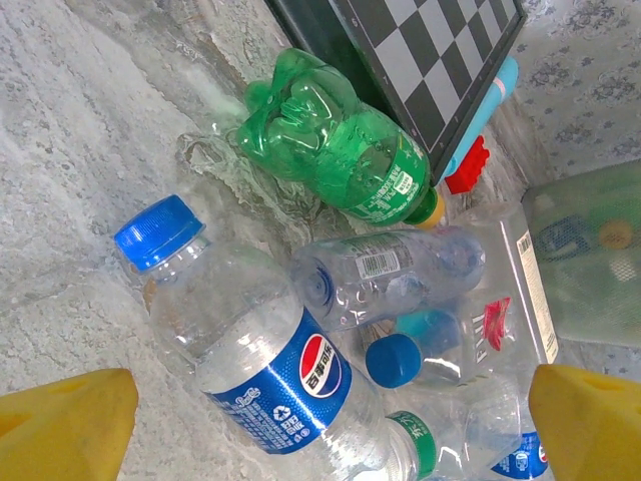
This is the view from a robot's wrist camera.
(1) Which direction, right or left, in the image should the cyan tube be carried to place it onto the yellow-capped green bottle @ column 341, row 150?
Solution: Left
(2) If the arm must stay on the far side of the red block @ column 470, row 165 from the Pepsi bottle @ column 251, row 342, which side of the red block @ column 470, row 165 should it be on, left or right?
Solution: Right
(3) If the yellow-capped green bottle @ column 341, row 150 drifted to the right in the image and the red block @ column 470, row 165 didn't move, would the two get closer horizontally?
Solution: Yes
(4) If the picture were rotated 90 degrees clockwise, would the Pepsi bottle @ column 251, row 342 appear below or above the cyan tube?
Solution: Above
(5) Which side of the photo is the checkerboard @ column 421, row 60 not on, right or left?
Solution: Left
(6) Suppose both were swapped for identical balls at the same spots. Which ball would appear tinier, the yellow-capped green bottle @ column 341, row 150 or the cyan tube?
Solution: The cyan tube
